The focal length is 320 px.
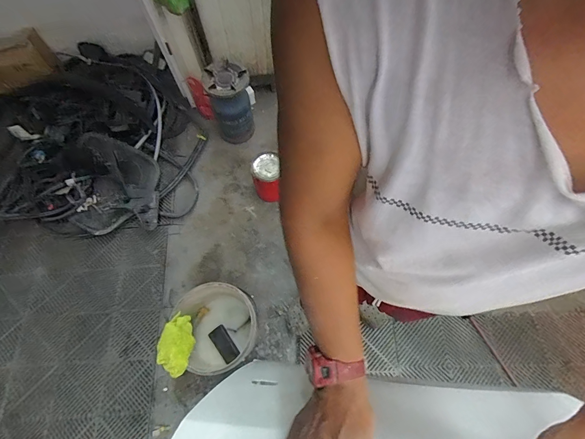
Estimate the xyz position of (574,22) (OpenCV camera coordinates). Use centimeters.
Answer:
(13.2, -9.2, 14.9)

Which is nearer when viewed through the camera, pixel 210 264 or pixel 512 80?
pixel 512 80

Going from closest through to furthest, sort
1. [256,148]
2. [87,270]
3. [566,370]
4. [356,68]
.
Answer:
[356,68], [566,370], [87,270], [256,148]

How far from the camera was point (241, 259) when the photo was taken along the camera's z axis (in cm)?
148.1

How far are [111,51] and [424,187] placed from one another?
7.489ft

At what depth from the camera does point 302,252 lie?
37.0 cm

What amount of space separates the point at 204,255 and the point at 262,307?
0.37m

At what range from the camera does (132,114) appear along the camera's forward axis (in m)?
1.67

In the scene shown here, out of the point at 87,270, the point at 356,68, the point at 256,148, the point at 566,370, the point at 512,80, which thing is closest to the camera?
the point at 512,80

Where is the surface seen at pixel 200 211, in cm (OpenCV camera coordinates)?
(-46.9, -4.2, 161.5)

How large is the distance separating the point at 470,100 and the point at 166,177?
1.64 m

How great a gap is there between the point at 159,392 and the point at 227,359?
33.8 cm

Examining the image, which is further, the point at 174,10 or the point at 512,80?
the point at 174,10

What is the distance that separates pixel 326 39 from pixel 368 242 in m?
0.24

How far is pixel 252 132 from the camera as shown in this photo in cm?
175.6

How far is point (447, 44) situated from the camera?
6.74 inches

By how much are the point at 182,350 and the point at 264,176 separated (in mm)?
795

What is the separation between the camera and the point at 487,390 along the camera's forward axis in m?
0.55

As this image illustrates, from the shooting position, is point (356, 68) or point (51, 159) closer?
point (356, 68)

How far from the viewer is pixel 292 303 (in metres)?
1.43

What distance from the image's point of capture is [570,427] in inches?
14.13

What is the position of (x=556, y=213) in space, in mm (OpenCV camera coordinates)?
(192, -4, 230)

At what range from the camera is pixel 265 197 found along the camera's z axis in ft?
5.11
